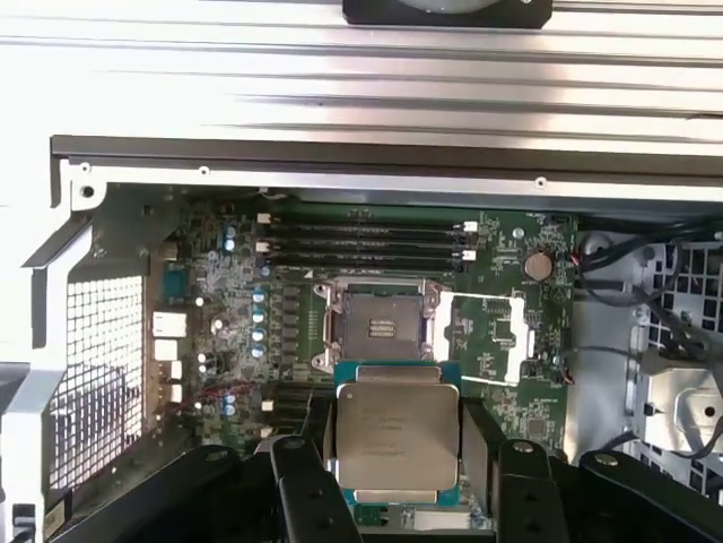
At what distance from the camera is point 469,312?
1.103 ft

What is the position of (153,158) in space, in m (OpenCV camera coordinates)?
(-0.087, -0.049, 0.183)

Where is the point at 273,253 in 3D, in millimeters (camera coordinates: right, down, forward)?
(-65, -17, 327)

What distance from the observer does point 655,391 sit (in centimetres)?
25.5

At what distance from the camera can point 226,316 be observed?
0.337 meters

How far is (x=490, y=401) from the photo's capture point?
0.340 metres

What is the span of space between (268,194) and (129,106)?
0.129 m

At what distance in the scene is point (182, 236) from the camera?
0.329 m

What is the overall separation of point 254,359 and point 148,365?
0.073m

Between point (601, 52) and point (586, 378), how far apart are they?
0.258 m

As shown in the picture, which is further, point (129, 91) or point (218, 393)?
point (218, 393)

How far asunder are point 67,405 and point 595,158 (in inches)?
10.84

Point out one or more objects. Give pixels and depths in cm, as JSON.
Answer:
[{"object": "cpu", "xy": [397, 440], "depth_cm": 15.7}, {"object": "motherboard", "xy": [497, 338], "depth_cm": 33.7}]

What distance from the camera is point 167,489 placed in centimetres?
8.9

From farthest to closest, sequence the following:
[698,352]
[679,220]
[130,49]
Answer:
[679,220], [698,352], [130,49]

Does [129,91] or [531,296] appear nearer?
[129,91]

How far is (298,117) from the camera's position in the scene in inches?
7.14

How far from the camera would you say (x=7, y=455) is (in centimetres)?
19.1
